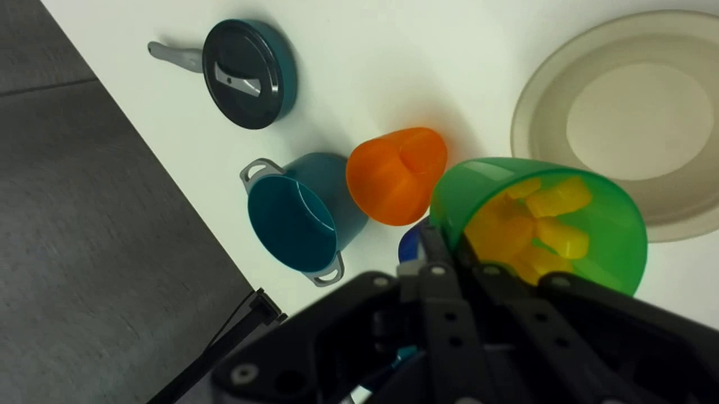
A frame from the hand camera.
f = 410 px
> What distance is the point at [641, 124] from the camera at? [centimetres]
29.9cm
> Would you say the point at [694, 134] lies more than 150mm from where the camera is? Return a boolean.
True
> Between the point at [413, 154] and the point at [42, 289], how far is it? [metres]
0.675m
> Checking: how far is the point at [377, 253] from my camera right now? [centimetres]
48.9cm
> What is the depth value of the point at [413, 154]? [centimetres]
40.1cm
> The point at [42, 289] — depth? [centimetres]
68.6cm
